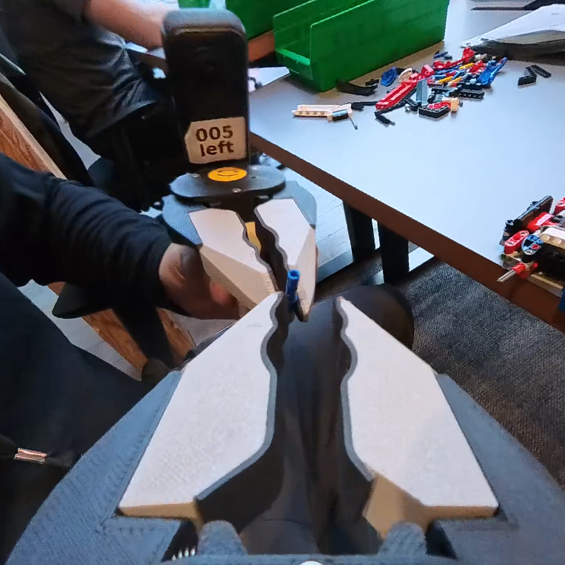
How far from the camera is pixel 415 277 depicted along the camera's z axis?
1.266 metres

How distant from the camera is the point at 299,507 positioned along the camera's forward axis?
0.318m

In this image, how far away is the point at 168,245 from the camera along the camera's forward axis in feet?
1.182

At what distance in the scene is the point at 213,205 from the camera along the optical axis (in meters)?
0.238

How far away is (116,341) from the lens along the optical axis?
1086 mm

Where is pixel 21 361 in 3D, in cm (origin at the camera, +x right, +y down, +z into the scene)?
(-18.1, 5.9, 26.5)

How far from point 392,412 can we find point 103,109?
1476 millimetres

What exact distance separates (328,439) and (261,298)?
257 mm

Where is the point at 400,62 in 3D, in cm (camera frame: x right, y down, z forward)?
(23.1, -40.7, 74.4)

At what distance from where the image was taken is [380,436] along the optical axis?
71 mm

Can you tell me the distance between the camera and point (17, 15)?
1.203 meters

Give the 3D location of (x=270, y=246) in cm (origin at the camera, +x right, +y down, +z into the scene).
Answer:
(-0.5, -1.8, 20.9)

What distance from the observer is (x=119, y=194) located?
1.416 m

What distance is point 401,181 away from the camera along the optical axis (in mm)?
443

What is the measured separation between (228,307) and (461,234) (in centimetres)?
23.2
